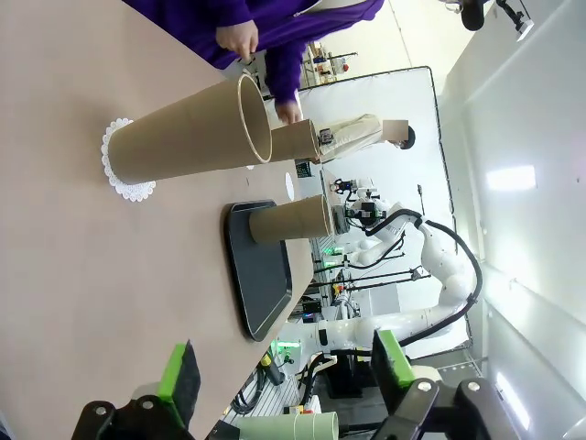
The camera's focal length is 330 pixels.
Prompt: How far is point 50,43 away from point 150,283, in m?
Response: 0.277 meters

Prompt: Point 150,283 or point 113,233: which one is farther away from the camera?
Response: point 150,283

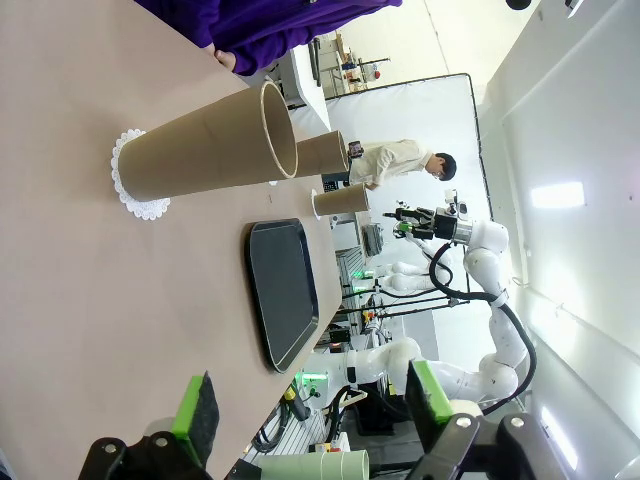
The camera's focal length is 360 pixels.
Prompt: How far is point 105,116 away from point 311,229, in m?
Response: 0.754 meters

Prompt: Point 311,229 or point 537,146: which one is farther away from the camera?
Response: point 537,146

